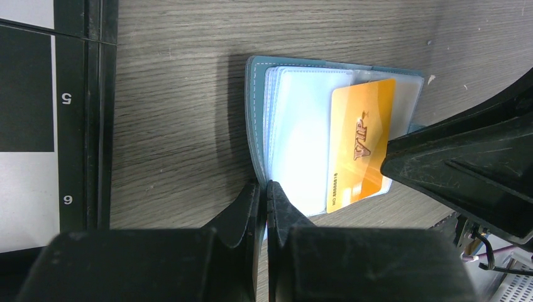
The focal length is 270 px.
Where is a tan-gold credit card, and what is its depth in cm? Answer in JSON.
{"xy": [363, 100], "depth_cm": 17.3}
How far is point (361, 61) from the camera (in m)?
0.173
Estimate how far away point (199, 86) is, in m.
0.124
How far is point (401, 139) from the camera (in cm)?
18.8
